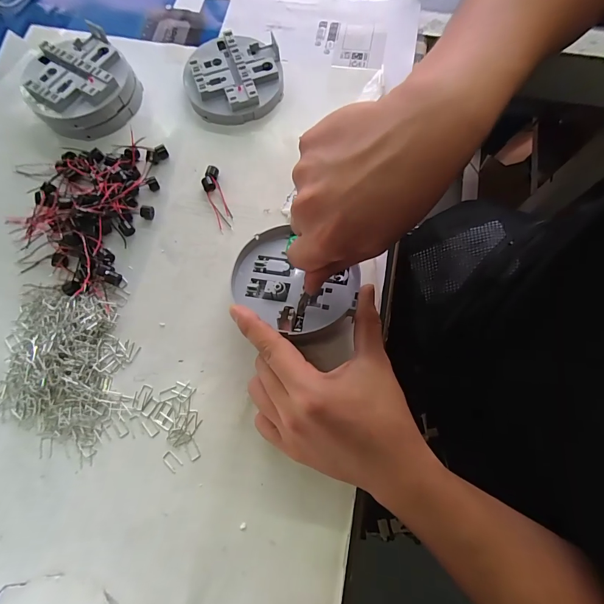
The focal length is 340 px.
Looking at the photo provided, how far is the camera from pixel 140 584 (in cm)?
24.3

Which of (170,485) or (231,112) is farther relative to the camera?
(231,112)

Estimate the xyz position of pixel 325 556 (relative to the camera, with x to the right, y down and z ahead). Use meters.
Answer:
(0.017, 0.184, 0.246)

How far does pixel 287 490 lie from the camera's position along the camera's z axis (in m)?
0.259

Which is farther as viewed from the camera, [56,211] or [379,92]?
[379,92]

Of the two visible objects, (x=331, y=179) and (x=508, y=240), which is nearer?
(x=331, y=179)

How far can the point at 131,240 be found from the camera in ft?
1.047

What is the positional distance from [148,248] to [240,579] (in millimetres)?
278

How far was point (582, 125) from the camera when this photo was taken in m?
0.642

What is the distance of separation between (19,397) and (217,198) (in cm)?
23.8

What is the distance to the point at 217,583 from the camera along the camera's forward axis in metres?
0.243

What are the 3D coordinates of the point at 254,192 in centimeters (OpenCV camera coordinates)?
(-4.7, -10.8, 33.5)

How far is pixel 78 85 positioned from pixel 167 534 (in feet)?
1.314

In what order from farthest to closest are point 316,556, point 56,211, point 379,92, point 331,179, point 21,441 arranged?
point 379,92
point 56,211
point 21,441
point 316,556
point 331,179

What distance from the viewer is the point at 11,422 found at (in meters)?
0.276

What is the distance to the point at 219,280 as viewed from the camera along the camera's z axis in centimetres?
30.6

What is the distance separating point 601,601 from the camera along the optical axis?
234 millimetres

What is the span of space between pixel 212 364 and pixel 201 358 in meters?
0.010

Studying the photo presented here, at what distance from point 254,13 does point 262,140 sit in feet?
0.567

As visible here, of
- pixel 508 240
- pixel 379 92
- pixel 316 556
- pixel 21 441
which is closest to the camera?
pixel 316 556

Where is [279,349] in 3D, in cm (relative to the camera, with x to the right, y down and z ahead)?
(-1.5, 3.2, 23.2)

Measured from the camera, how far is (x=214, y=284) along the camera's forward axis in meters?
0.306

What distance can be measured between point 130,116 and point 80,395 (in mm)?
281
